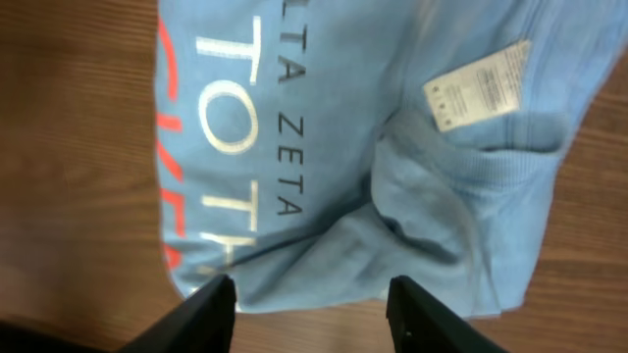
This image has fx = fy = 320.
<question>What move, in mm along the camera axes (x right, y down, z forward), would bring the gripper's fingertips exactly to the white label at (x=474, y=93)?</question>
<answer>(76, -73, 52)</answer>
